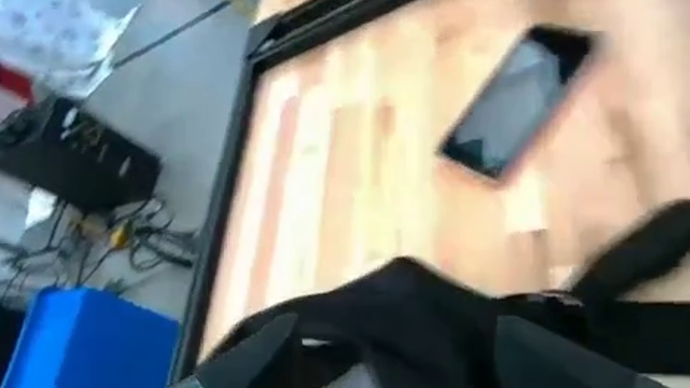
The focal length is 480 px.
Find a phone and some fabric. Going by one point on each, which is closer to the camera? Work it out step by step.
Phone: pixel (513, 106), depth ≈ 41.8 cm
Fabric: pixel (25, 22), depth ≈ 317.4 cm
Compare the depths: 41.8 < 317.4
Answer: phone
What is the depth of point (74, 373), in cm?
133.3
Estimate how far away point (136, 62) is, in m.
3.35
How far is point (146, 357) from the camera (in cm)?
151.9
